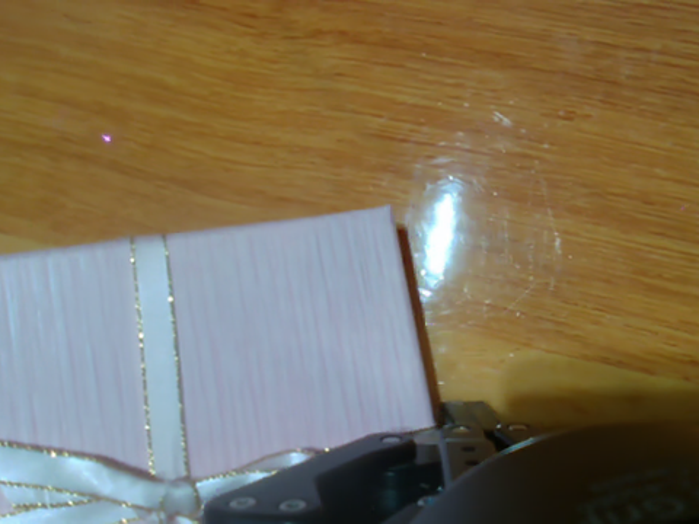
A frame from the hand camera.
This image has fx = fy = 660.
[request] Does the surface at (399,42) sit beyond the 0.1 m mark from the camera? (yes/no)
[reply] Yes.
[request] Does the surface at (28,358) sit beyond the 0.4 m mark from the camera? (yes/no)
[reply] No.
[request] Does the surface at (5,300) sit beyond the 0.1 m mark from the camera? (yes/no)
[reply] Yes.
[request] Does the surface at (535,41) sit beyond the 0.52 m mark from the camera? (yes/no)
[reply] No.
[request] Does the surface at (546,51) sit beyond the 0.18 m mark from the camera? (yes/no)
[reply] Yes.
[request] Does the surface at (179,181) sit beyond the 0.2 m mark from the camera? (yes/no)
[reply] Yes.
